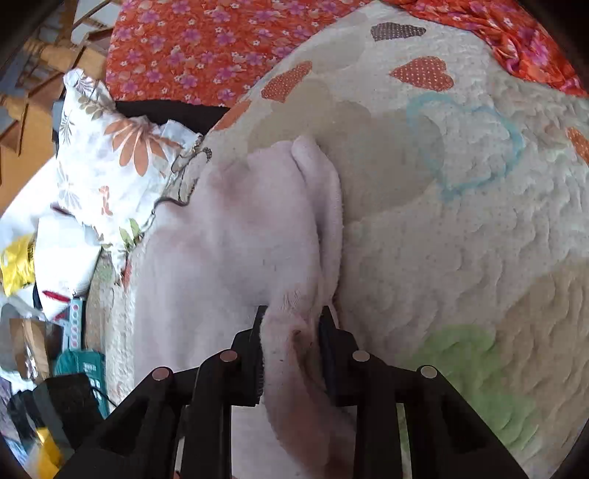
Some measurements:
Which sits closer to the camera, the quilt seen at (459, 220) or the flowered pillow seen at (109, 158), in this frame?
the quilt
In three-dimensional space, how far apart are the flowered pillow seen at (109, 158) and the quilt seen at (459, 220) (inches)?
approximately 20.5 inches
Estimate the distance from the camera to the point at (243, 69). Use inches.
approximately 12.3 inches
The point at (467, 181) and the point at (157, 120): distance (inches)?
approximately 19.6 inches
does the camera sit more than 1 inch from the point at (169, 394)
yes
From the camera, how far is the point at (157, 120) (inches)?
approximately 13.4 inches
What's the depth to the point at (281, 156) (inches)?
approximately 6.2 inches
